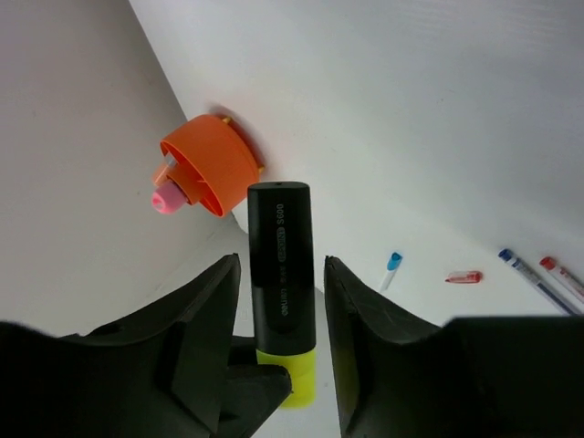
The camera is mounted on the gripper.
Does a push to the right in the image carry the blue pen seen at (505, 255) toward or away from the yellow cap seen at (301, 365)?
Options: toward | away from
away from
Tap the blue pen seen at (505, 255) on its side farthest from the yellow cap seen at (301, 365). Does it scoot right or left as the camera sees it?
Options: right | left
left
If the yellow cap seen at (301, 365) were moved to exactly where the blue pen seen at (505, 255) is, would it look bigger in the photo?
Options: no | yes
no
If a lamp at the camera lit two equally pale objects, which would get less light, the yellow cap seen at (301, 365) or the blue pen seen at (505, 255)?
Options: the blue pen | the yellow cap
the blue pen
